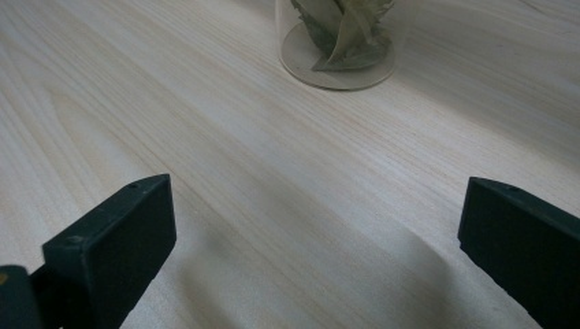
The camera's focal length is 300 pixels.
**Question:** Depth estimate for the spot at [435, 50], please. Give it in cm. Tell me briefly.
**Answer:** I'd say 16.2 centimetres.

**Question:** Can you estimate how far the spot at [230, 136] is from the spot at [478, 91]? Give it in cm. Tell me briefly.
**Answer:** Around 12.2 centimetres, point to point.

**Question:** How far away from the viewer does the spot at [73, 144] sit? Give it in cm. Tell me briefly.
**Answer:** About 13.0 centimetres from the camera.

